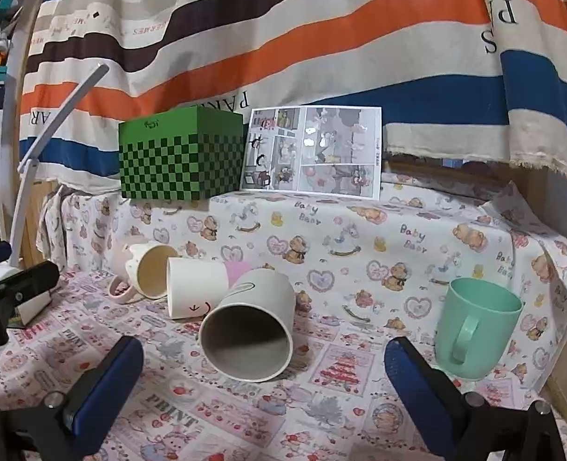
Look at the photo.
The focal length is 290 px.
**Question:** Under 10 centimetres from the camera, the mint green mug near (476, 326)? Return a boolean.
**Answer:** False

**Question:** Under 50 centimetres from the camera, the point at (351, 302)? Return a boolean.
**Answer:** True

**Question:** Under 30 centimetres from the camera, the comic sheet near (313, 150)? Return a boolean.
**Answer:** False

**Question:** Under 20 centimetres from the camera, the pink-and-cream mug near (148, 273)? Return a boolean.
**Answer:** False

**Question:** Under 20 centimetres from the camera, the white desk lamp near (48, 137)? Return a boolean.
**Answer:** False

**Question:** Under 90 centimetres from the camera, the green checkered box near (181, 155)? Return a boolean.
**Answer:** True

